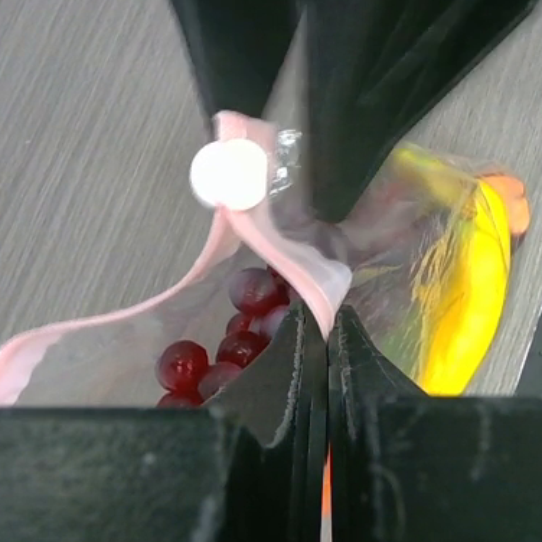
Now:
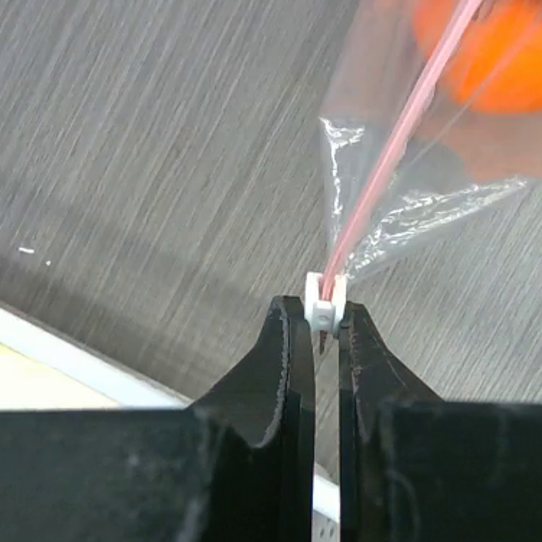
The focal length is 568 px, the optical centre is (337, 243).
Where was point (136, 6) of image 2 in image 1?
[66, 293]
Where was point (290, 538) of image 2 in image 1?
on the gripper
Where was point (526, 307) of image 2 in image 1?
hidden
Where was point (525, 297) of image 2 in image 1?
hidden
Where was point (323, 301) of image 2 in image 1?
moved
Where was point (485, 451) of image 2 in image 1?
on the gripper
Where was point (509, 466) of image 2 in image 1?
on the gripper
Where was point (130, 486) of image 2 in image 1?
on the gripper
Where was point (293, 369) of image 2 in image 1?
on the gripper
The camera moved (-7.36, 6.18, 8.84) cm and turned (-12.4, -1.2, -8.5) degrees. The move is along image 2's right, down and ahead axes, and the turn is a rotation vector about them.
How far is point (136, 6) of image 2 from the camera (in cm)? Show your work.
Match in image 1: (66, 293)
Lens distortion: small
Corrected for the turn = (66, 293) rotated by (12.4, 1.2, 8.5) degrees = (82, 130)
Parallax in y = 130 - 6 = 124 px
Pixels from centre = 130 - 243 = -113 px
Depth = (focal length · move down - pixels from centre · move ahead) / parallax = (568 · 6.18 - (-113) · 8.84) / 124 = (3510.24 - (-998.92)) / 124 = 4509.16 / 124 = 36.4 cm
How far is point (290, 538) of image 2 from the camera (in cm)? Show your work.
Match in image 1: it moves with the camera, so can't triangulate
Estimated depth ≈ 6.7 cm
